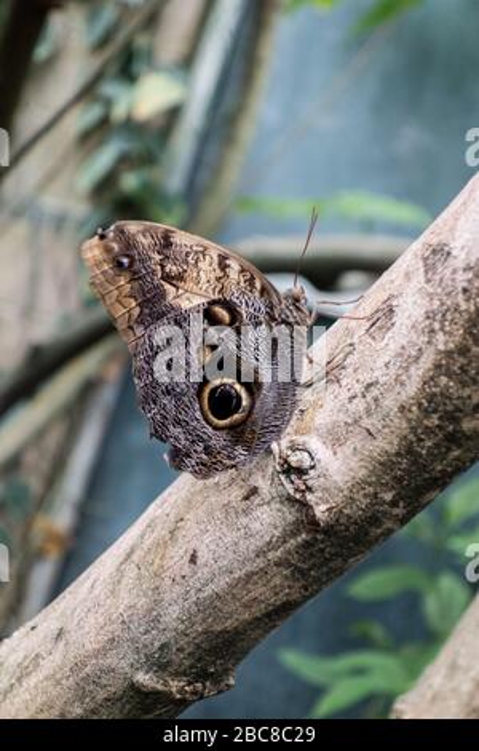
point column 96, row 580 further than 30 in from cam No.
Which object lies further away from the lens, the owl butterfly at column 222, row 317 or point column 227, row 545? Looks like the owl butterfly at column 222, row 317.
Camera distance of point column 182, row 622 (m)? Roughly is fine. Point column 182, row 622 sits about 0.38 m away.
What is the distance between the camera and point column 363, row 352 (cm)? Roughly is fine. Roughly 37 cm from the viewpoint.
